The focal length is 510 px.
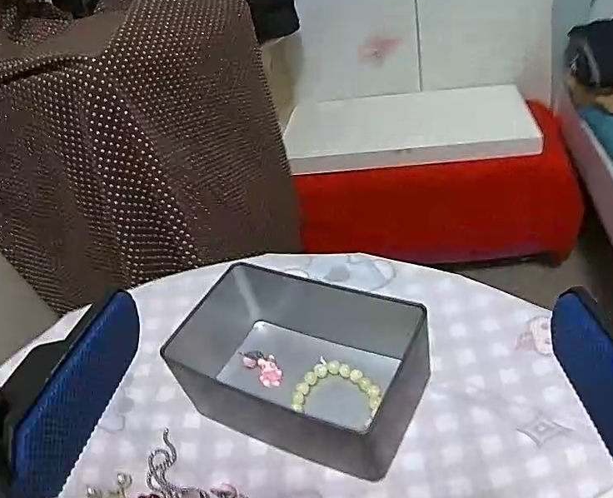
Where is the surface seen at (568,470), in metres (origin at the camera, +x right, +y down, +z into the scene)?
(0.150, 0.140, 0.260)

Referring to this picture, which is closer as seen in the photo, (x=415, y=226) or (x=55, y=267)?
(x=55, y=267)

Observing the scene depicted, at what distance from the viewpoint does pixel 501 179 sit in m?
1.106

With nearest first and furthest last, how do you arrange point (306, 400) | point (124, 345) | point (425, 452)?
point (124, 345), point (425, 452), point (306, 400)

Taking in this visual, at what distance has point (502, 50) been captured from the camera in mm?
1233

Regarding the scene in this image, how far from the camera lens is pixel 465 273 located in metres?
1.327

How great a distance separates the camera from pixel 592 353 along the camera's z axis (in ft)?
0.289

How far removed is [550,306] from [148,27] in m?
1.086

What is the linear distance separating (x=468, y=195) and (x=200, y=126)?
2.110ft

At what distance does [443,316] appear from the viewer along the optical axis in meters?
0.374

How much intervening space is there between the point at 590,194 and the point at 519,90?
366 millimetres

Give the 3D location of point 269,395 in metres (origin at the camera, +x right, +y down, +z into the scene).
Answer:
(-0.027, 0.104, 0.353)

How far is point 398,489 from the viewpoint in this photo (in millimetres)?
283

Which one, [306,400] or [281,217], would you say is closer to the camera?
[306,400]

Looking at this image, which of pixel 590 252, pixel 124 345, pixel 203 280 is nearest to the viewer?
pixel 124 345

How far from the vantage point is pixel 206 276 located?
0.461 meters

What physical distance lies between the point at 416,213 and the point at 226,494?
38.75 inches

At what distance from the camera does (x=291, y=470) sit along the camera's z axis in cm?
30.7

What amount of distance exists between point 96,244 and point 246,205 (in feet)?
1.012

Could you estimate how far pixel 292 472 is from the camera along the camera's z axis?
306mm

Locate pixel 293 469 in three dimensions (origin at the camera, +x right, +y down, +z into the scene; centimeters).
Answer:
(-1.0, 14.1, 30.7)

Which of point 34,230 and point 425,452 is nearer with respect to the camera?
point 425,452

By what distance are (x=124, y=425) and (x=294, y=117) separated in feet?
3.729
